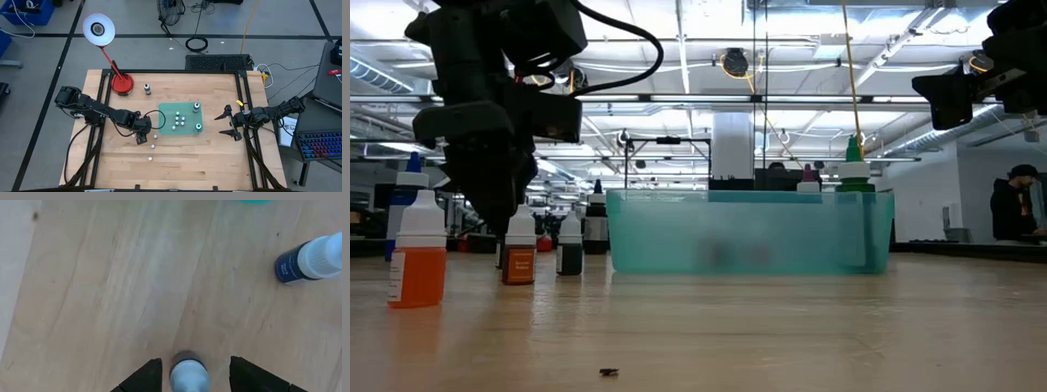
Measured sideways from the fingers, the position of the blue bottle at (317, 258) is 5.1 cm right.
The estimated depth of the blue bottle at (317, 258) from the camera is 9.4 cm.
